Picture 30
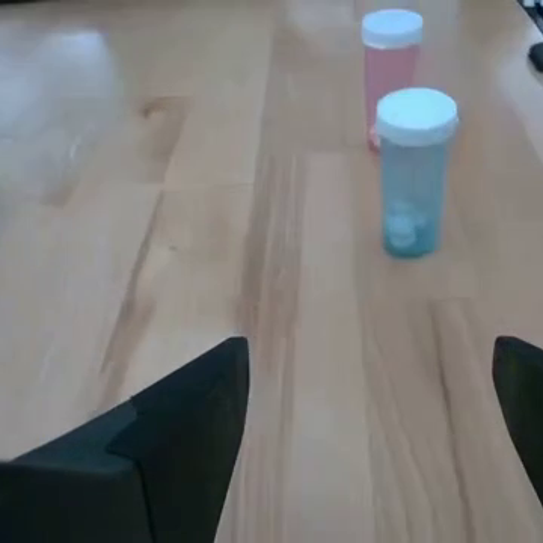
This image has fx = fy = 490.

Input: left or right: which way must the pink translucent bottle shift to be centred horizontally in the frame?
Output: left
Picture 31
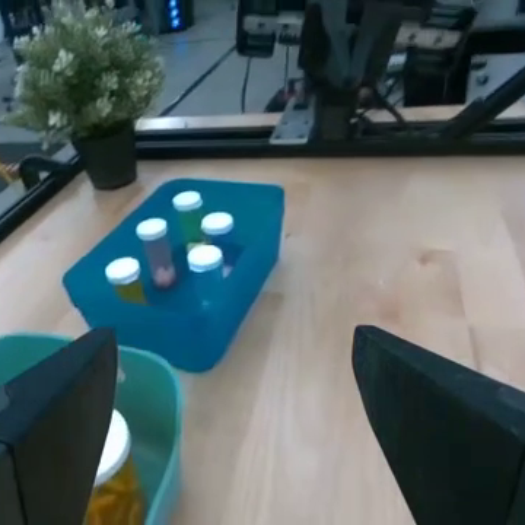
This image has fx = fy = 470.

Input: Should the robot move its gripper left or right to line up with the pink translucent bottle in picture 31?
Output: left
